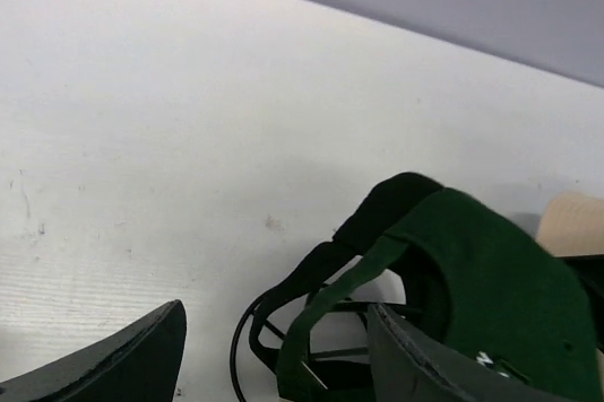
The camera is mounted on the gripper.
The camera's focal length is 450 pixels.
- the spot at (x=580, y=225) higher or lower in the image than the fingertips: higher
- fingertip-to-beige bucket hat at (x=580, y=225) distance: 382 mm
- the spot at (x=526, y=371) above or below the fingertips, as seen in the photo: below
